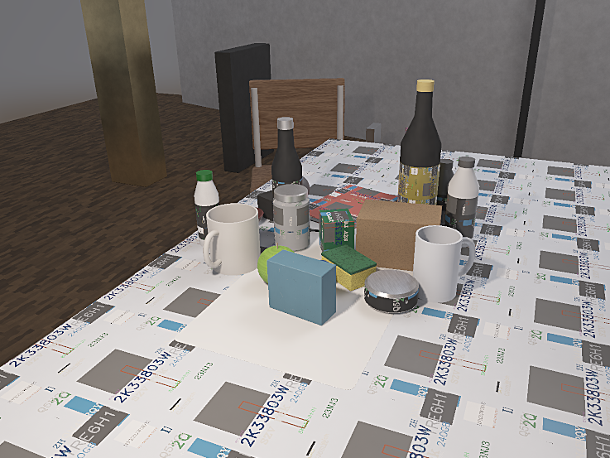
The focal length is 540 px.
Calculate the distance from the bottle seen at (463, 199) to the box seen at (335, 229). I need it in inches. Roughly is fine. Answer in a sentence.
It's about 10in.
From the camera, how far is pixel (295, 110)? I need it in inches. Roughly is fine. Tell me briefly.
95in from the camera.
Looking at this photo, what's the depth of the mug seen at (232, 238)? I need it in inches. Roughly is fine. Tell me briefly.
Close to 36in.
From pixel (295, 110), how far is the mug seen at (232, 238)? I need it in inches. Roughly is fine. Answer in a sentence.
That's roughly 63in.
